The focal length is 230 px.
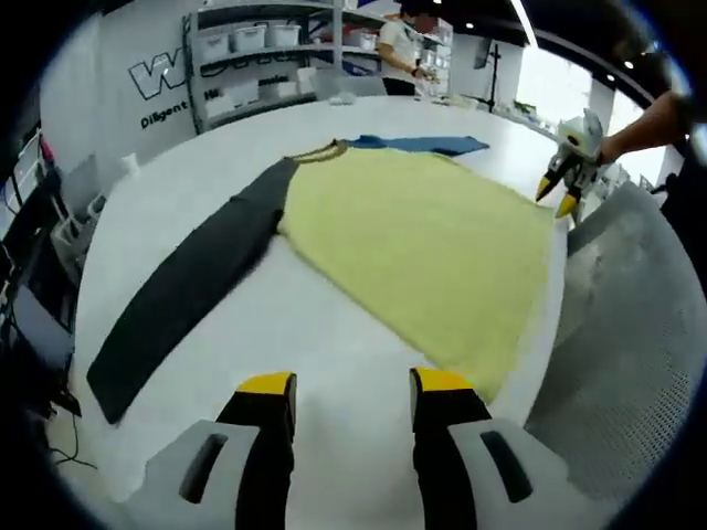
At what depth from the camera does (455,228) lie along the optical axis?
0.261 metres

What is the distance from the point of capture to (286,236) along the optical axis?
0.796ft

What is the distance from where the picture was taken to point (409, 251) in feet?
0.756

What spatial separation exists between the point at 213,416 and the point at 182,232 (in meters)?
0.245

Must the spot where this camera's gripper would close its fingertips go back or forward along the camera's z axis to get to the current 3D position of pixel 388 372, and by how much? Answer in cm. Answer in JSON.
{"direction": "forward", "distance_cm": 2.5}

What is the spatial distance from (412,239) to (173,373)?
10.33 inches

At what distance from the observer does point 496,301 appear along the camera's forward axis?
188 mm

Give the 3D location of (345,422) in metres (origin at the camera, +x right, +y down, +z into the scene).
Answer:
(-0.008, 0.100, 0.124)

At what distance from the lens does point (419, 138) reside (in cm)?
51.2

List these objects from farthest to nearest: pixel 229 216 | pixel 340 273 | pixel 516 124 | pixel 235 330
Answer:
pixel 516 124 → pixel 229 216 → pixel 340 273 → pixel 235 330

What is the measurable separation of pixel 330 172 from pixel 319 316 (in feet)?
0.810

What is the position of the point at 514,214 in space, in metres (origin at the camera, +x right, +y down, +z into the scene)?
(0.237, -0.075, 0.294)

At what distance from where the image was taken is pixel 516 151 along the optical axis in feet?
1.896

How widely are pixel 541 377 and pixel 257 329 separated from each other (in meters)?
0.239

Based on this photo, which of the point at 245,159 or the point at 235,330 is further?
the point at 245,159

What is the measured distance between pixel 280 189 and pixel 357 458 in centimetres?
31.7

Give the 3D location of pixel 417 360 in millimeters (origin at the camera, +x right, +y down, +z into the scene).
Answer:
(42, 69, 155)

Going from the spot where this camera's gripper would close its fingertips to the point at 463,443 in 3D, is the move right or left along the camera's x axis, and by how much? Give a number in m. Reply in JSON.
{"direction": "right", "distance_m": 0.033}

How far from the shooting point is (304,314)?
7.09 inches

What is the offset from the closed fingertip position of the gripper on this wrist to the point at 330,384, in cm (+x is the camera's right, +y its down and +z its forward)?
(-1.6, 3.0, 1.8)

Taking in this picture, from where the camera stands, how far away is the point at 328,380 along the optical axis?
144 millimetres

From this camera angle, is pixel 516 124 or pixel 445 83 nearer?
pixel 516 124

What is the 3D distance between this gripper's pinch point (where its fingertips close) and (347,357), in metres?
0.036

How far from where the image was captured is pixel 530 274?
0.696 feet

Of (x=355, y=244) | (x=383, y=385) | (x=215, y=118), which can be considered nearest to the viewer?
(x=383, y=385)

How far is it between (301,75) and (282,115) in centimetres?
169.4
